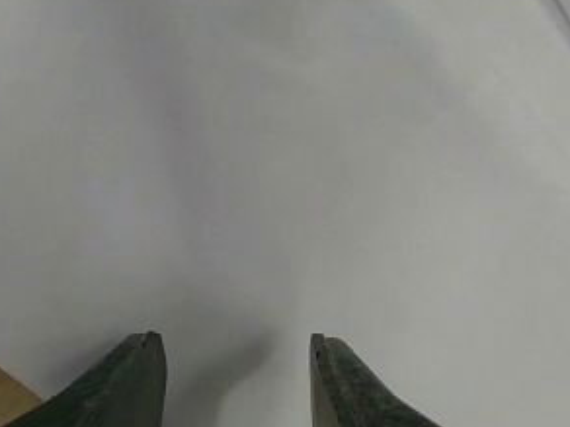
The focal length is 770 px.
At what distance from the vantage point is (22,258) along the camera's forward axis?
0.481ft

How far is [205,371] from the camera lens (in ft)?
0.538

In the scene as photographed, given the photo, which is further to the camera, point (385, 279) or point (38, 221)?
point (385, 279)

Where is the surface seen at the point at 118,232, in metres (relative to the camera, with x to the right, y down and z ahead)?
(-0.033, 0.004, 0.151)

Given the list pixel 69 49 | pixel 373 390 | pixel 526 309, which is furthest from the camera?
pixel 526 309

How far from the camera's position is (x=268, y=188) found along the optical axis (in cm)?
15.9

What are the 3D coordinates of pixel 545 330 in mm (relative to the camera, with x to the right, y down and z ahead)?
(64, 29, 189)

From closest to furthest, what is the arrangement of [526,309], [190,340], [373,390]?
[373,390] → [190,340] → [526,309]

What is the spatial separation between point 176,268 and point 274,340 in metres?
0.028

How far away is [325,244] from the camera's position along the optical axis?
166mm

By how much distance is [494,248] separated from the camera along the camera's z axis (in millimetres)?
179

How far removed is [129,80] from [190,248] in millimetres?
36

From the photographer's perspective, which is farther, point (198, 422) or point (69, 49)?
point (198, 422)

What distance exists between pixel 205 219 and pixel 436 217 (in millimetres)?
52

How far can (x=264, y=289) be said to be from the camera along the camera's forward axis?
164 millimetres

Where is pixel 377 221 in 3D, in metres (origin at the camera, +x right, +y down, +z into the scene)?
(0.020, 0.002, 0.168)

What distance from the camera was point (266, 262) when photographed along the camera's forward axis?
0.533 ft

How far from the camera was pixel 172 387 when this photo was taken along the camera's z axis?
162 millimetres

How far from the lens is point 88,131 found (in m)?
0.145

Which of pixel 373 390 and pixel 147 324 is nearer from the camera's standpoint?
pixel 373 390

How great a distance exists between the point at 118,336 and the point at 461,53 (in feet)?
0.306

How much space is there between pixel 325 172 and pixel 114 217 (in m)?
0.044

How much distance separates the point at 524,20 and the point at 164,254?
91mm
